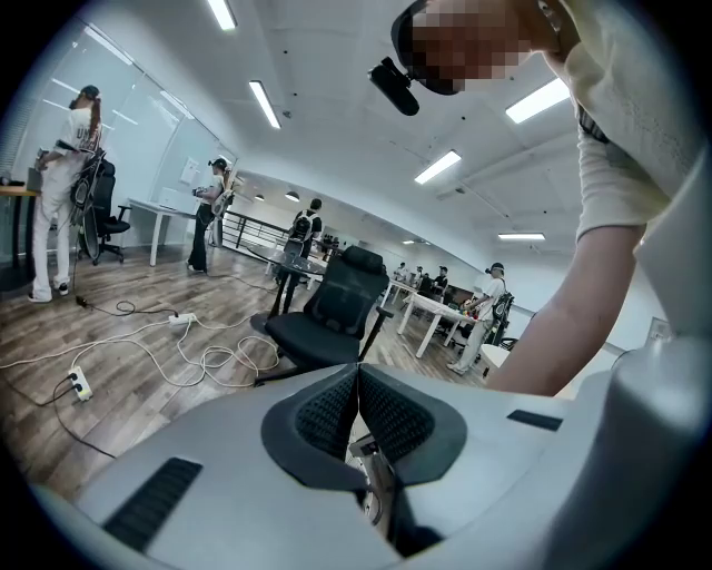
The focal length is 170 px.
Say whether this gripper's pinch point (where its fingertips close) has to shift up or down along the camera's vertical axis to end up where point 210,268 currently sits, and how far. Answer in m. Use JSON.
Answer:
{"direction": "up", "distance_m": 0.283}

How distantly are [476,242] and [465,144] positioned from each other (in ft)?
13.12

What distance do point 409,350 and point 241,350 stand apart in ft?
8.23

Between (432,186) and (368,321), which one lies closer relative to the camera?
(368,321)

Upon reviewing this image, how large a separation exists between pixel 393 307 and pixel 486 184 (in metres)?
4.36

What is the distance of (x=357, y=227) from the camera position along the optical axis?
6.28 metres

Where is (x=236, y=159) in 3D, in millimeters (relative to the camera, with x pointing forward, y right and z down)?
(3677, -3561, -3603)

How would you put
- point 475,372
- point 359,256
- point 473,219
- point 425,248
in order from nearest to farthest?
point 359,256 → point 475,372 → point 473,219 → point 425,248

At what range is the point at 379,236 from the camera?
639.6cm

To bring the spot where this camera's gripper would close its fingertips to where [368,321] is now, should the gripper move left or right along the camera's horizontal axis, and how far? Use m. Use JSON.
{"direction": "right", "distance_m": 0.231}

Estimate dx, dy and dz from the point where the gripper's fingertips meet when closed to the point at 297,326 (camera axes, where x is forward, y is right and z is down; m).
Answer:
(0.839, -0.361, 0.214)

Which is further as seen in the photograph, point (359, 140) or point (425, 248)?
point (425, 248)

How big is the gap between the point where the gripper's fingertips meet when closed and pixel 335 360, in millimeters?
788

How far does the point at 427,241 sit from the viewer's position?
531.3 cm

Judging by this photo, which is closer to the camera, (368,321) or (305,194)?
(368,321)

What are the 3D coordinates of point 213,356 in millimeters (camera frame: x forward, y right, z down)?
(952, -1059, 554)

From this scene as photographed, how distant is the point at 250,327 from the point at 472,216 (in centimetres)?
684.5

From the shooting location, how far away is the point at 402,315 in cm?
496.6

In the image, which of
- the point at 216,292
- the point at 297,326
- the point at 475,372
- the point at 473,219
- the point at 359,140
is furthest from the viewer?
the point at 473,219

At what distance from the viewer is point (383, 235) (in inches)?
251.39

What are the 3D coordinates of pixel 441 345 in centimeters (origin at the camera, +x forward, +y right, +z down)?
(353.5, 194.6, 148.8)

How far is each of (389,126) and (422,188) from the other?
2.32 metres

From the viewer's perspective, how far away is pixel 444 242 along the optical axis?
5.41m

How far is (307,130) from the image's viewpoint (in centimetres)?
394.7

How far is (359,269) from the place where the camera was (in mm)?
1511

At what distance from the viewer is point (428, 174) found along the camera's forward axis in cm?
297.7

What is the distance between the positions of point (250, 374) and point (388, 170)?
571.3cm
